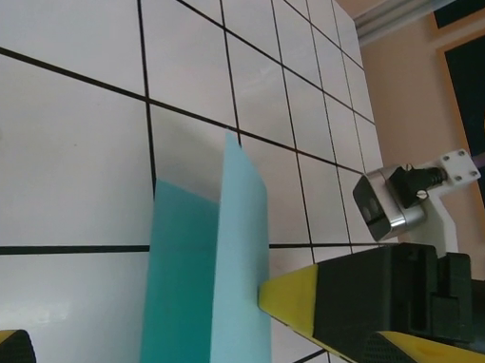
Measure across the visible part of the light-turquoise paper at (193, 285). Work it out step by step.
Real span ~ 6.5 cm
Edge pixels: (147, 285), (259, 285)
Span in the image = 259 - 147 = 112 px
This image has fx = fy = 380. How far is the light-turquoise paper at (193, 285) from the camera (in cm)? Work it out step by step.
Distance = focal length * real span / span in the image = 380 * 6.5 / 112 = 22.1 cm
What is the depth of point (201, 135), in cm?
28.7
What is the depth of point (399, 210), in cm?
22.8
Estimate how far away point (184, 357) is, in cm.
23.1
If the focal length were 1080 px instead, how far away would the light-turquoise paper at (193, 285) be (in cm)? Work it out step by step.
Distance = focal length * real span / span in the image = 1080 * 6.5 / 112 = 62.7 cm
